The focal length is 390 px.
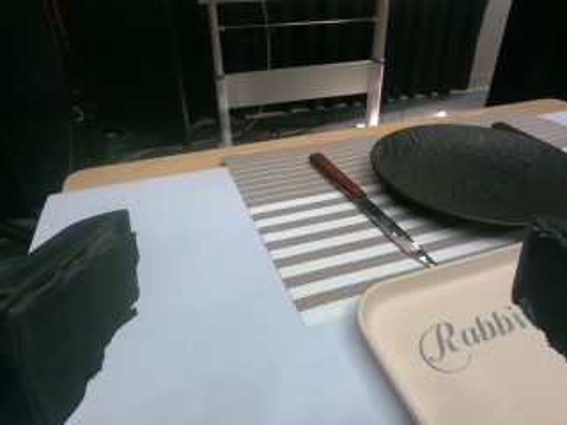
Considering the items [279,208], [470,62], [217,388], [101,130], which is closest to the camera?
[217,388]

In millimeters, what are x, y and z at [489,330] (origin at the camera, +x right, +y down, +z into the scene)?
(129, 74, 237)

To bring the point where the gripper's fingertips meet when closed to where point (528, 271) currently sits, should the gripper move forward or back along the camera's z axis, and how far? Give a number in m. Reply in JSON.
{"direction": "back", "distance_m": 0.034}

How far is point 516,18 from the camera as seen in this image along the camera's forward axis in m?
1.368

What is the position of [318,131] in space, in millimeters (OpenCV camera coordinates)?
(191, -446, 2130)

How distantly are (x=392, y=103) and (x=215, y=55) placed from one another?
1373 mm

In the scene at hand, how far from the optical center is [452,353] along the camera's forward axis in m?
0.224

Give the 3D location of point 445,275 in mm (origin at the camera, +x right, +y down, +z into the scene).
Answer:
(115, 45, 271)

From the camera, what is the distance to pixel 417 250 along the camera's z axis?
12.04 inches

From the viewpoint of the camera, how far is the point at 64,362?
67mm

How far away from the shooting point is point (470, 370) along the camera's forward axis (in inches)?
8.44

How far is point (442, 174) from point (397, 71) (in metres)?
2.258

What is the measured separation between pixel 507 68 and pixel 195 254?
1592 mm

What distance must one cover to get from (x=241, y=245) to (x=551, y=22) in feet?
4.982

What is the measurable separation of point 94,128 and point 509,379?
1893mm

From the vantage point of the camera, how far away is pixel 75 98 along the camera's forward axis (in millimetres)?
1651

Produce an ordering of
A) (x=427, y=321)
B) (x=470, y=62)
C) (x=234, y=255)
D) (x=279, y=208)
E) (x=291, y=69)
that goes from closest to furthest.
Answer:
(x=427, y=321)
(x=234, y=255)
(x=279, y=208)
(x=291, y=69)
(x=470, y=62)

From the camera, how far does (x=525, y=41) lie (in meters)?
1.378

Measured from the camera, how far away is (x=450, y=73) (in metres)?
2.514

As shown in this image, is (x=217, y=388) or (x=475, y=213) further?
(x=475, y=213)

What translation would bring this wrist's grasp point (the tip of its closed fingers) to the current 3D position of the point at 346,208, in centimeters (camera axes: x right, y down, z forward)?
(4.8, -1.2, 24.7)

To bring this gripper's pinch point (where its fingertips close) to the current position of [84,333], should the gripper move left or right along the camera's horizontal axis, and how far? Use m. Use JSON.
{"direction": "left", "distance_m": 0.049}

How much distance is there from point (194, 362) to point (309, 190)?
0.692 feet

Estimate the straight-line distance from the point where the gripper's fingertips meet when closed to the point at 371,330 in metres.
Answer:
0.148

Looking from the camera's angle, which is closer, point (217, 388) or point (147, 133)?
point (217, 388)

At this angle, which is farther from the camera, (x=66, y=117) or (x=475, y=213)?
(x=66, y=117)

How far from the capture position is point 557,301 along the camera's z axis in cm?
7.3
